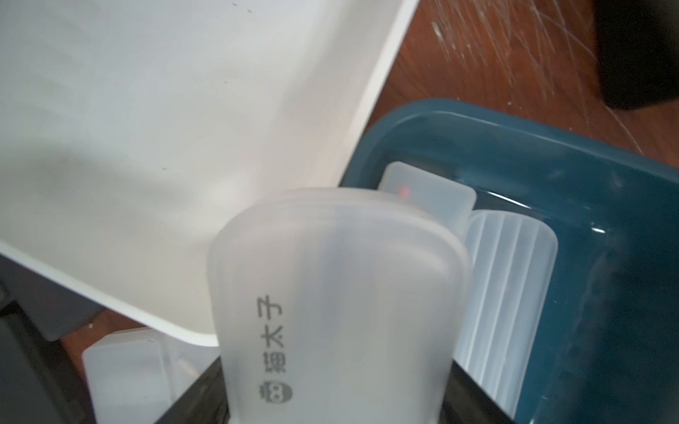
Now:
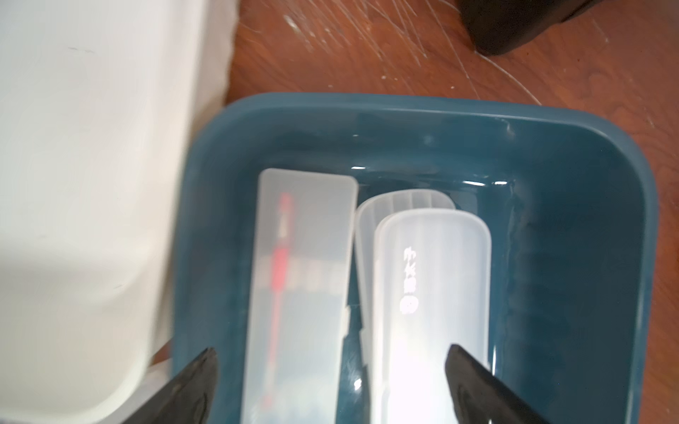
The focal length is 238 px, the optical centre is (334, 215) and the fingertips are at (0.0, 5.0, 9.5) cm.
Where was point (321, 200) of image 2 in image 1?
[438, 201]
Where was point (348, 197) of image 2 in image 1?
[464, 204]
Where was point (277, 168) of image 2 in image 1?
[405, 163]
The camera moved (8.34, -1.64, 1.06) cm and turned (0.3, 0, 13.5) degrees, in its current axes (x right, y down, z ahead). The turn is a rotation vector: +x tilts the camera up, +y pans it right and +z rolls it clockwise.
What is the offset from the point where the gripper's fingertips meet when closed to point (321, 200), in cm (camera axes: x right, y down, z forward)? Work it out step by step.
Match in image 1: (438, 201)
Lens distortion: small
With the camera's turn undone = (438, 201) rotated by (-0.3, 0, -13.5) degrees = (432, 178)
Disparity in x = 432 - 321 = 111 px
Pixels from centre = 432 - 334 = 98 px
Depth = (focal length * move right - pixels from centre * move ahead) / disparity = (238 * 8.34 - 98 * 1.06) / 111 = (1984.92 - 103.88) / 111 = 1881.04 / 111 = 16.9 cm
Right of the camera = (x - centre x) * depth / focal length = (321 - 334) * 16.9 / 238 = -0.9 cm
Down from the camera = (y - centre y) * depth / focal length = (200 - 215) * 16.9 / 238 = -1.1 cm
Offset = (right, down, depth) - fingertips = (-0.9, -1.1, 16.9) - (0.0, 5.0, 9.5) = (-0.9, -6.1, 7.4) cm
Between the fingers? no
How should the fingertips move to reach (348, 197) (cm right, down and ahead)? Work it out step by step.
Match in image 1: (464, 204)
Lens distortion: small
With the camera's turn undone = (464, 204) rotated by (-0.3, 0, -13.5) degrees = (458, 175)
Disparity in x = 458 - 348 = 110 px
Pixels from centre = 458 - 334 = 124 px
Depth = (focal length * move right - pixels from centre * move ahead) / disparity = (238 * 8.34 - 124 * 1.06) / 110 = (1984.92 - 131.44) / 110 = 1853.48 / 110 = 16.8 cm
Right of the camera = (x - centre x) * depth / focal length = (348 - 334) * 16.8 / 238 = 1.0 cm
Down from the camera = (y - centre y) * depth / focal length = (197 - 215) * 16.8 / 238 = -1.3 cm
Offset = (right, down, depth) - fingertips = (1.0, -1.3, 16.8) - (0.0, 5.0, 9.5) = (1.0, -6.3, 7.3) cm
Between the fingers? no
